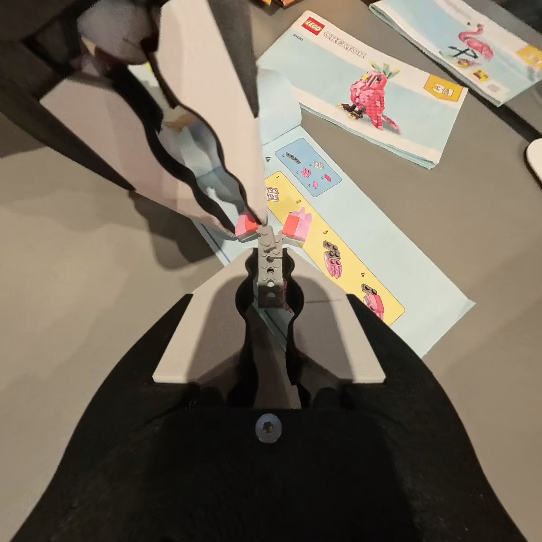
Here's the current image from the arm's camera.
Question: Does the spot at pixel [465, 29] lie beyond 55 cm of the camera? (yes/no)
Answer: No

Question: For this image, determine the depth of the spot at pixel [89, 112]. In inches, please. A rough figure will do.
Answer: I'd say 3 in.

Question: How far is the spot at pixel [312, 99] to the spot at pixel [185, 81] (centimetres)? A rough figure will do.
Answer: approx 17 cm

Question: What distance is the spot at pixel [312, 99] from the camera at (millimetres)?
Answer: Roughly 215 mm from the viewpoint.

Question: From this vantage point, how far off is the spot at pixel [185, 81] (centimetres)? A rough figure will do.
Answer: The depth is 8 cm.

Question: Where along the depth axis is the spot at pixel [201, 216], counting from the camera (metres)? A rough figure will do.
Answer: 0.13 m, roughly.

